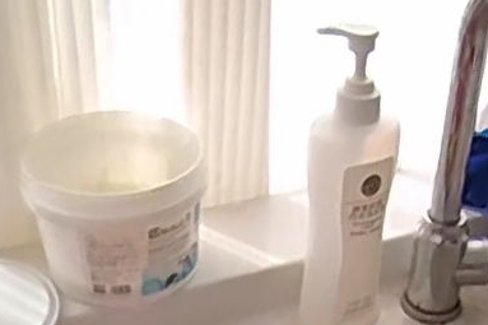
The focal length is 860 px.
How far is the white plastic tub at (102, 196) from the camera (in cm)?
64.0
